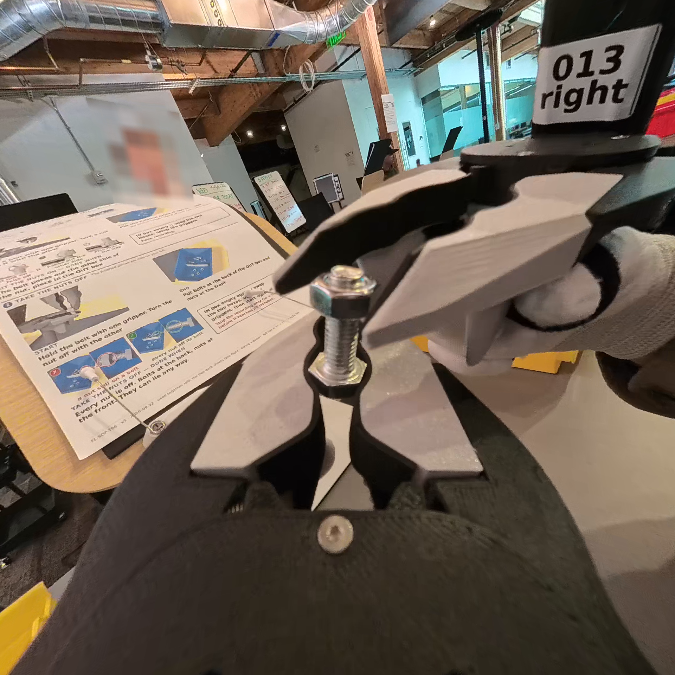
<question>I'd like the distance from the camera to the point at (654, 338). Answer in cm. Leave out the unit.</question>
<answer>14.1</answer>
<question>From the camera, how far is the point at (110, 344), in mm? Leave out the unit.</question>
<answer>273</answer>
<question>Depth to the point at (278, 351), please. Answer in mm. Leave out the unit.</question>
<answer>99</answer>
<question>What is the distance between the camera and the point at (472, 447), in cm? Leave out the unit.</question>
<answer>6.7</answer>
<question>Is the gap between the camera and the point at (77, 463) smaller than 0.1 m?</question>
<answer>no</answer>
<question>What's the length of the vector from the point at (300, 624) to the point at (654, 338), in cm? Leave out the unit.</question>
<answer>19.6</answer>
